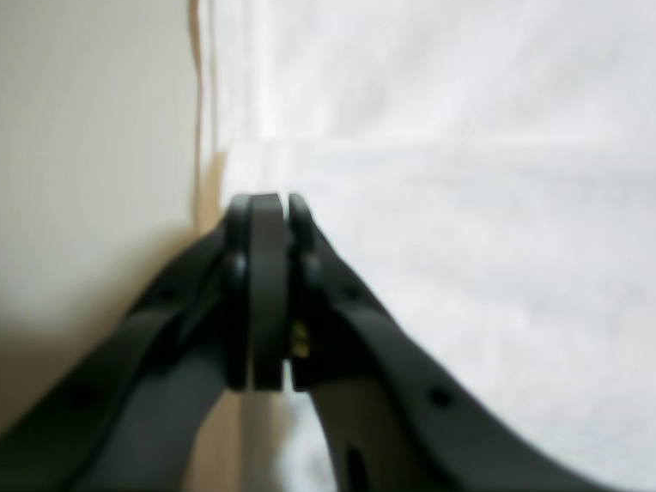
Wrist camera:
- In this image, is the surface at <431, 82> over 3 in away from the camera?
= Yep.
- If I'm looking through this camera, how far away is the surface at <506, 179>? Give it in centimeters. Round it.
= 12
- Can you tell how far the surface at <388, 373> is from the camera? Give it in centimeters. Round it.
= 7
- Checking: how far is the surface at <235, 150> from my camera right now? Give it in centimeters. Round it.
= 14
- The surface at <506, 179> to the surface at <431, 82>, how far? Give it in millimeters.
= 32
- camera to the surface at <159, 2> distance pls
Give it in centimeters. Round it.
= 15
